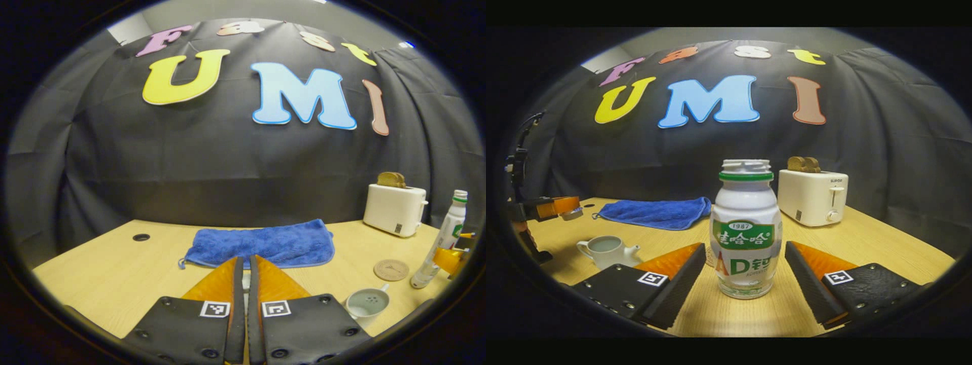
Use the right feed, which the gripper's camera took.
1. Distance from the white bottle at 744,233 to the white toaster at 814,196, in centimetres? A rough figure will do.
28 cm
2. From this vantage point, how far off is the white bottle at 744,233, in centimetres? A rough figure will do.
11 cm
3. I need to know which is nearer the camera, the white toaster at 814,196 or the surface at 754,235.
the surface at 754,235
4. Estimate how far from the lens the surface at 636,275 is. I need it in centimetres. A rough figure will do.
6 cm
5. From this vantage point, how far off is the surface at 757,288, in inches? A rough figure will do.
5 in
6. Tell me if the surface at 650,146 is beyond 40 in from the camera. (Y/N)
N
